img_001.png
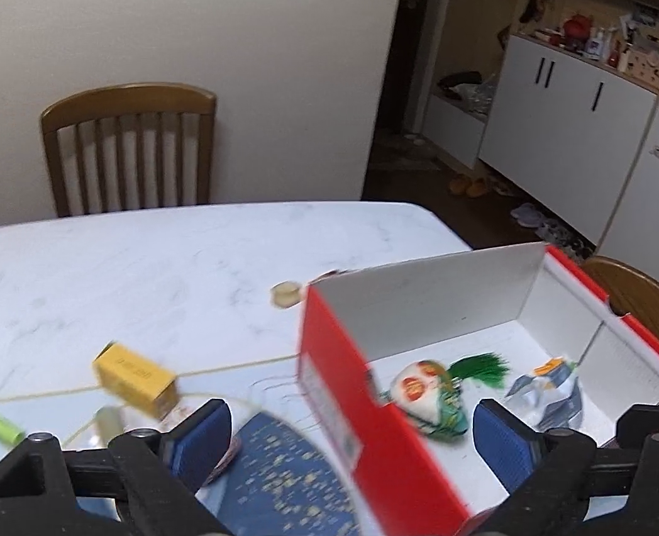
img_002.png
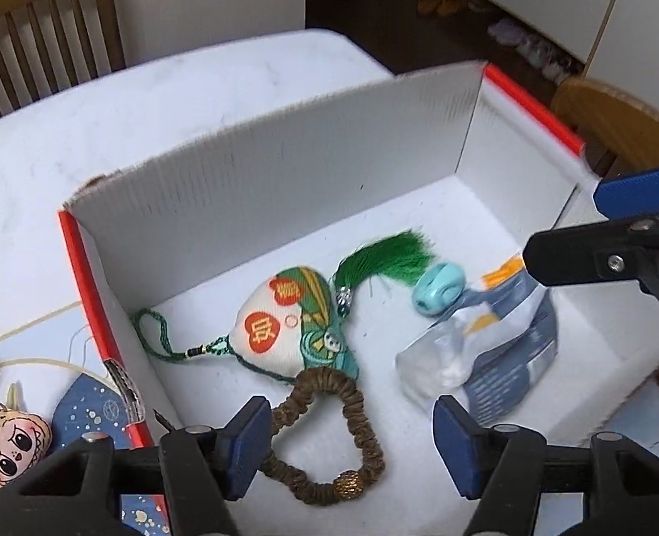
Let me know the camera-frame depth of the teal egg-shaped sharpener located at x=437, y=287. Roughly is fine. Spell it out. twenty-eight centimetres
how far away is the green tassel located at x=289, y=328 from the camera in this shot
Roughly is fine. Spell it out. twenty-four centimetres
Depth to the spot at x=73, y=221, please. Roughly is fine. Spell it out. twenty-one centimetres
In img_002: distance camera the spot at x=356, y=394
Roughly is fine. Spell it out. twenty-three centimetres
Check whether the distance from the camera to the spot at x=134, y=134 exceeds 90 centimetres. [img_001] yes
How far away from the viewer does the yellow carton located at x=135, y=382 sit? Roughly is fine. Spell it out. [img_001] thirty-five centimetres
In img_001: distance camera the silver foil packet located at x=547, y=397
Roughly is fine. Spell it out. thirty-four centimetres
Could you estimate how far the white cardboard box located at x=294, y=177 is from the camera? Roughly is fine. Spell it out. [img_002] twenty-nine centimetres
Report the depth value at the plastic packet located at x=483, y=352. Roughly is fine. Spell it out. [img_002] twenty-two centimetres
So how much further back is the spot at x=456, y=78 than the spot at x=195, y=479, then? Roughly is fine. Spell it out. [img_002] twenty-one centimetres
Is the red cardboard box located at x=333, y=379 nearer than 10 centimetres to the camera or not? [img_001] no
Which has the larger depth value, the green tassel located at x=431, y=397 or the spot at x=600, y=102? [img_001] the spot at x=600, y=102
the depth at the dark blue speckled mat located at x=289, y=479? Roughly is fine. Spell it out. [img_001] thirty-three centimetres
